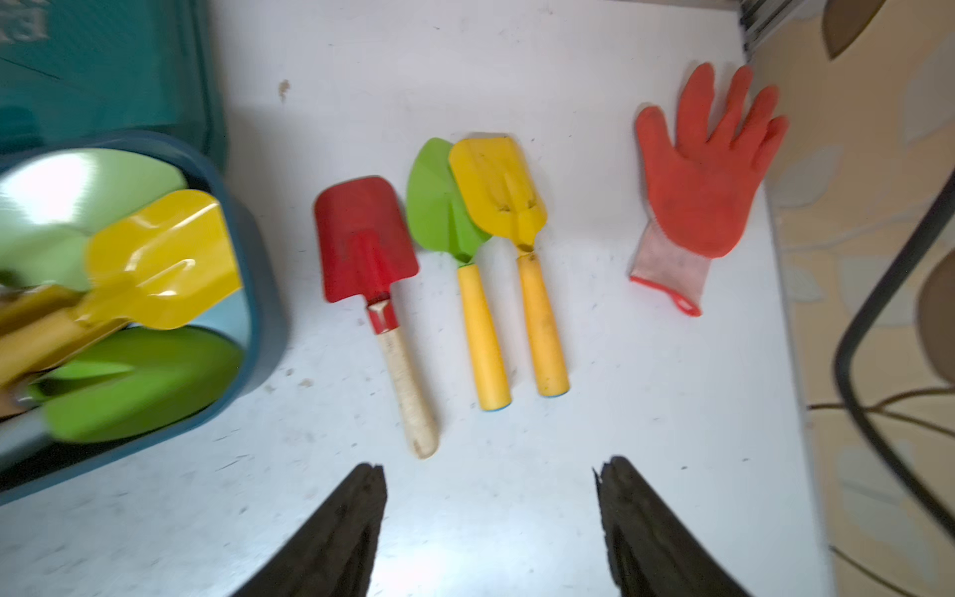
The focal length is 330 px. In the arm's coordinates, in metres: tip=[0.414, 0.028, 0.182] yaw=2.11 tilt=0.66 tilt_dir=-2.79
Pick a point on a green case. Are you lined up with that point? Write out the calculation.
Green case: pixel (104, 66)
Spot straight below the gripper: (455, 403)
Error right in the picture ≈ -0.224 m
Error up in the picture ≈ 0.196 m
Picture right, in the arm's axes = (cos(yaw), sin(yaw)) = (cos(2.11), sin(2.11)) = (-0.513, 0.858)
Picture up, in the arm's axes = (-sin(yaw), cos(yaw)) = (-0.858, -0.513)
Move = error right × picture right + error up × picture up = -0.224 × (-0.513, 0.858) + 0.196 × (-0.858, -0.513) = (-0.053, -0.293) m
Target = tip + move = (0.414, 0.028) + (-0.053, -0.293) = (0.361, -0.265) m
Length of the move = √((-0.053)² + (-0.293)²) = 0.298 m
Lined up (within 0.02 m)? 0.298 ≥ 0.02, so no
